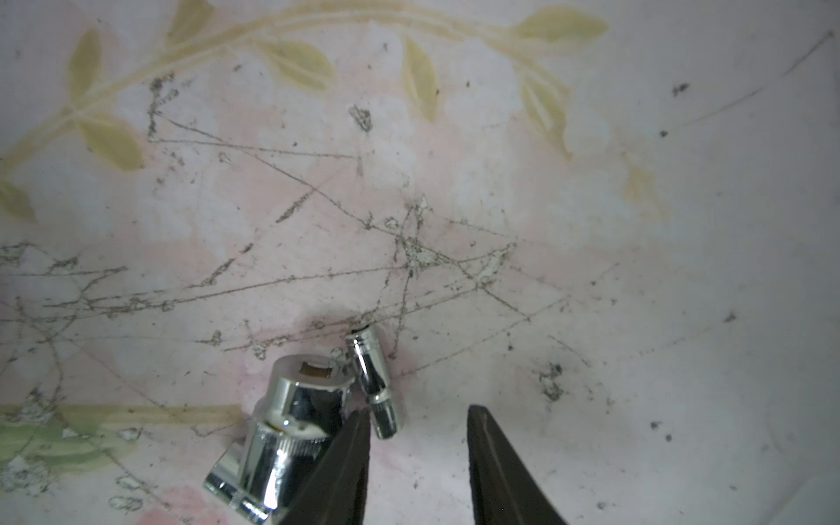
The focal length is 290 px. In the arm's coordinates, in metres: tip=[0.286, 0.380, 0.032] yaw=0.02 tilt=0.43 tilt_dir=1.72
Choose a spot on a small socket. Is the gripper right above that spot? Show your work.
Small socket: pixel (375, 386)
Where the gripper would land: (420, 398)
Gap right in the picture ≈ -0.016 m
Gap up in the picture ≈ 0.007 m
Picture right, in the arm's axes = (cos(yaw), sin(yaw)) = (cos(0.02), sin(0.02)) = (1.000, 0.020)
Picture up, in the arm's axes = (-sin(yaw), cos(yaw)) = (-0.020, 1.000)
Move = gap right × picture right + gap up × picture up = -0.016 × (1.000, 0.020) + 0.007 × (-0.020, 1.000) = (-0.016, 0.007) m
New position = tip + move = (0.286, 0.380) + (-0.016, 0.007) = (0.270, 0.387) m
Distance to move = √((-0.016)² + 0.007²) = 0.017 m
Lined up (within 0.02 m)? 0.017 < 0.02, so yes
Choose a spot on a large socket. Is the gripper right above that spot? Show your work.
Large socket: pixel (291, 422)
Where the gripper would land: (420, 398)
Gap right in the picture ≈ -0.040 m
Gap up in the picture ≈ 0.002 m
Picture right, in the arm's axes = (cos(yaw), sin(yaw)) = (cos(0.02), sin(0.02)) = (1.000, 0.020)
Picture up, in the arm's axes = (-sin(yaw), cos(yaw)) = (-0.020, 1.000)
Move = gap right × picture right + gap up × picture up = -0.040 × (1.000, 0.020) + 0.002 × (-0.020, 1.000) = (-0.040, 0.001) m
New position = tip + move = (0.286, 0.380) + (-0.040, 0.001) = (0.246, 0.381) m
Distance to move = √((-0.040)² + 0.001²) = 0.040 m
Lined up (within 0.02 m)? 0.040 ≥ 0.02, so no
